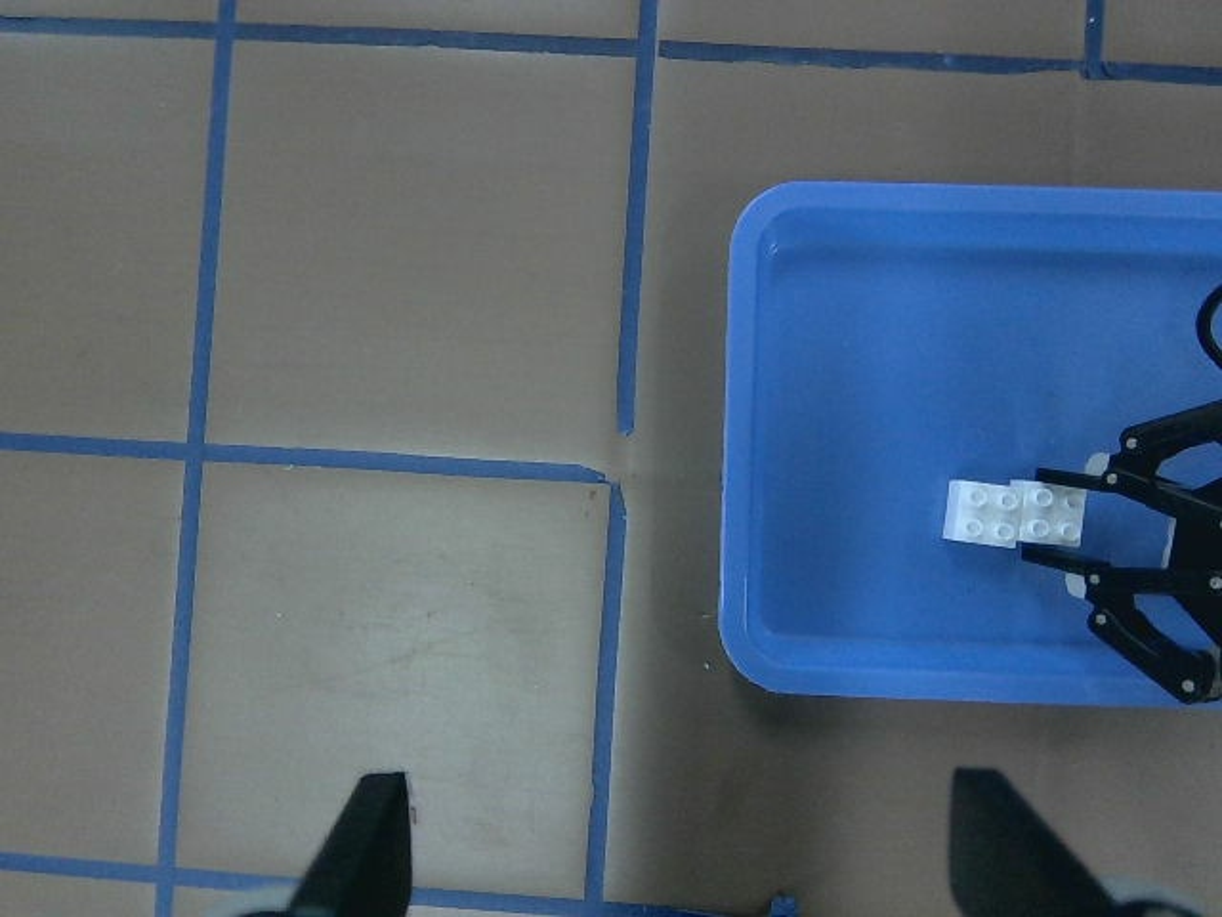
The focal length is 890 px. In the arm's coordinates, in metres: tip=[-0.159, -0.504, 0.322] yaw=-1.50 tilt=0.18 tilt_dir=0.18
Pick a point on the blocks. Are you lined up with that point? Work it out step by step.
Blocks: pixel (1016, 512)
Going straight down, the gripper lands at: (656, 601)
Error right in the image ≈ 0.189 m
Error up in the image ≈ 0.046 m
Image right, in the arm's axes = (cos(yaw), sin(yaw)) = (cos(-1.50), sin(-1.50)) = (0.071, -0.997)
Image up, in the arm's axes = (-sin(yaw), cos(yaw)) = (0.997, 0.071)
Move = error right · image right + error up · image up = 0.189 · (0.071, -0.997) + 0.046 · (0.997, 0.071) = (0.059, -0.185) m
Target = tip + move = (-0.159, -0.504) + (0.059, -0.185) = (-0.100, -0.689) m
Length of the move = √(0.059² + (-0.185)²) = 0.194 m
Lined up (within 0.02 m)? 0.194 ≥ 0.02, so no
